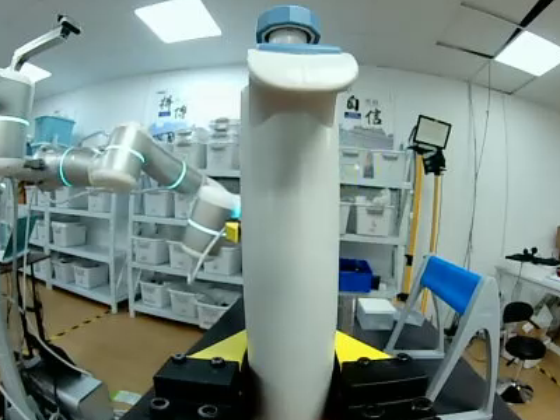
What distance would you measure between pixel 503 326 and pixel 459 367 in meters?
2.659

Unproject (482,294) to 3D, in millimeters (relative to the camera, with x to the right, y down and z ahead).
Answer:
(291, 119, 341)

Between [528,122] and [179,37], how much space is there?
3.773m

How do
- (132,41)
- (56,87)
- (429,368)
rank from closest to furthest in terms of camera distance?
(429,368) < (132,41) < (56,87)

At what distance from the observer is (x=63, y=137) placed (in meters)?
2.862

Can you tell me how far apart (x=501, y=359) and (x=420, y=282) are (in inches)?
85.68

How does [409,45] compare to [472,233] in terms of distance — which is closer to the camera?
[409,45]

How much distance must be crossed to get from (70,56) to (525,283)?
5.527 m

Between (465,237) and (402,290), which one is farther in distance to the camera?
(465,237)

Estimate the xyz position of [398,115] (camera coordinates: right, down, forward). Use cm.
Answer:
(113.4, -92.9, 260.6)

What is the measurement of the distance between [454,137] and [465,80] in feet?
2.326

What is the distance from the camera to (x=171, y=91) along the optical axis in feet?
9.780

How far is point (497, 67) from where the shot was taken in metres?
2.020

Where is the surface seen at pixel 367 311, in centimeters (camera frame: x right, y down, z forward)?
(26.2, 30.4, 82.5)

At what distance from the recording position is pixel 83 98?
321.4 cm

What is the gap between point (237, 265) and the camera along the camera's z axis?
7.816 ft

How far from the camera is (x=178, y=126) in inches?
115.98

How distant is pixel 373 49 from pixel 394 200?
1.409 metres

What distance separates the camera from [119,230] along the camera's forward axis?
9.454ft

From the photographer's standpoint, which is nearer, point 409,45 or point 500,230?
point 409,45

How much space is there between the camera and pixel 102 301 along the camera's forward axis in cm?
251.0

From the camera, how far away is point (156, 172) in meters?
0.833

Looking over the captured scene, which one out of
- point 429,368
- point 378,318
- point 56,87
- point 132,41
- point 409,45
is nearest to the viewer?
point 429,368
